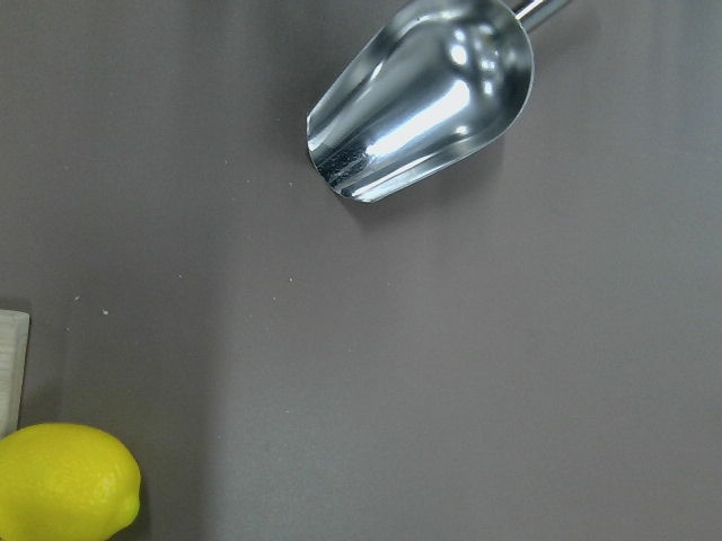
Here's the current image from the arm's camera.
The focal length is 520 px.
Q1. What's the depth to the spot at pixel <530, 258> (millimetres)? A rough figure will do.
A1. ~361 mm

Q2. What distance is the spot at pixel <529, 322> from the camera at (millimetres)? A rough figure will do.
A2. ~361 mm

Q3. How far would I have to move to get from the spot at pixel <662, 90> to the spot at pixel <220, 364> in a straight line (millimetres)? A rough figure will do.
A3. ~362 mm

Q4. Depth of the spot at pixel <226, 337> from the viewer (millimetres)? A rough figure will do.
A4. ~340 mm

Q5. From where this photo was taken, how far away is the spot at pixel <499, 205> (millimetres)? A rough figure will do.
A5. ~358 mm

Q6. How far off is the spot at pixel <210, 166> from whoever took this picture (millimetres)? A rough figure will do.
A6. ~338 mm

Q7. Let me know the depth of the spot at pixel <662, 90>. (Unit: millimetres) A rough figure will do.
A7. ~371 mm

